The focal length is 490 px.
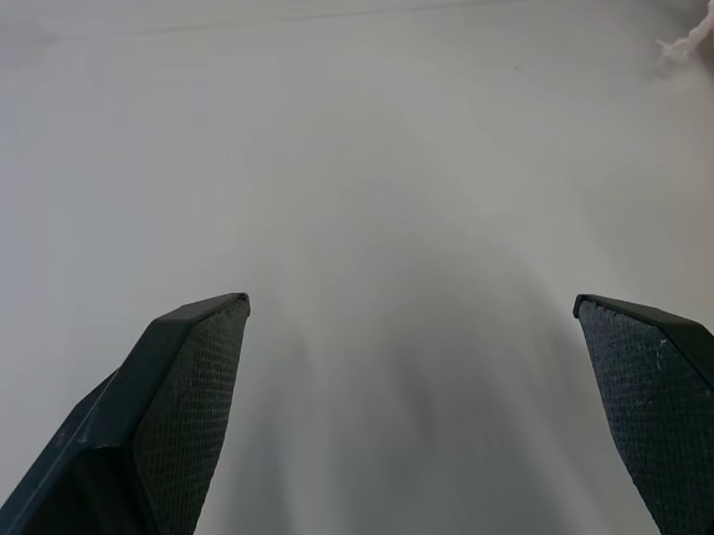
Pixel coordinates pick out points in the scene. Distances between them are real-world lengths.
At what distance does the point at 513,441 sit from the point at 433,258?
6.3 cm

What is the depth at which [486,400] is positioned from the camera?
0.125m

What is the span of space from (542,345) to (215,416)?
9.1cm

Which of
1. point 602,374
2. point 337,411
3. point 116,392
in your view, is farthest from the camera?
point 337,411

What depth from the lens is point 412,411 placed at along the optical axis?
0.409 feet

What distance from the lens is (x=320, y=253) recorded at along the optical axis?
0.536ft

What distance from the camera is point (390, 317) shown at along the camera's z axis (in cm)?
14.5

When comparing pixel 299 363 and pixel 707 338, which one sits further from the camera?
pixel 299 363

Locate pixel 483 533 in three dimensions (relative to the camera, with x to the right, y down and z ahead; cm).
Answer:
(2.7, 5.8, 10.4)

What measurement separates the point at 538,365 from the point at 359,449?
0.053 meters

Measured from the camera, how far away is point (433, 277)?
0.507 feet

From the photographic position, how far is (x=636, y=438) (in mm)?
79

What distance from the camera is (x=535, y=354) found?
13.3cm

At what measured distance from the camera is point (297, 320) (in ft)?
0.479

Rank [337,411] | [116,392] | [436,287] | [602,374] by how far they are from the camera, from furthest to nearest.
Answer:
[436,287] > [337,411] > [602,374] > [116,392]

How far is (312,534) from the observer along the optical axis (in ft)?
0.352

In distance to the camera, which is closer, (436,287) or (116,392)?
(116,392)

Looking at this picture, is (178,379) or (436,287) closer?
(178,379)

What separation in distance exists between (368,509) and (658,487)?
0.202 ft

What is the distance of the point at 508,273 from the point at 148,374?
0.116 meters

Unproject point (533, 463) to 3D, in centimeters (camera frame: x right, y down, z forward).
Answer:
(4.1, 4.6, 11.3)

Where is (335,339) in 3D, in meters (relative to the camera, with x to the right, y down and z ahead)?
(-0.006, 0.021, 0.141)
